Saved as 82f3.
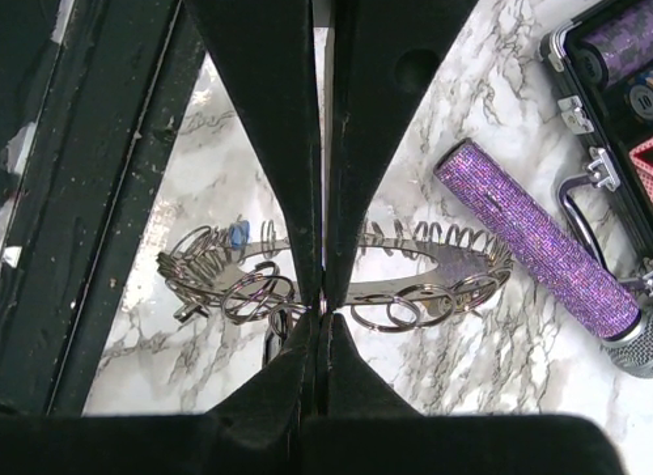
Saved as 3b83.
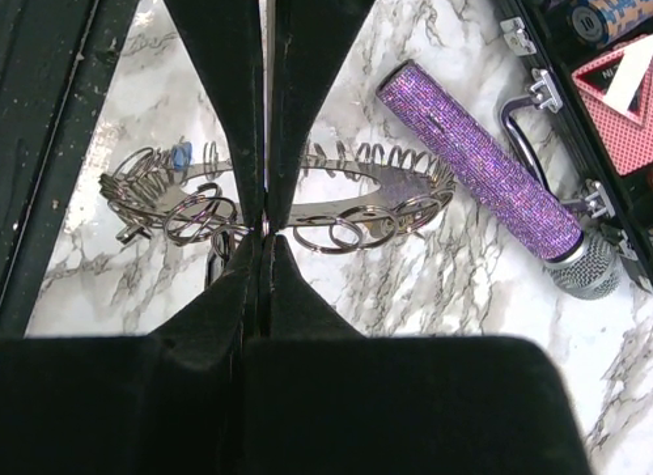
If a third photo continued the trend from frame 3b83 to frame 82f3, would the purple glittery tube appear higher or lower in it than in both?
lower
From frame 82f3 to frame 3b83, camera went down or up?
down
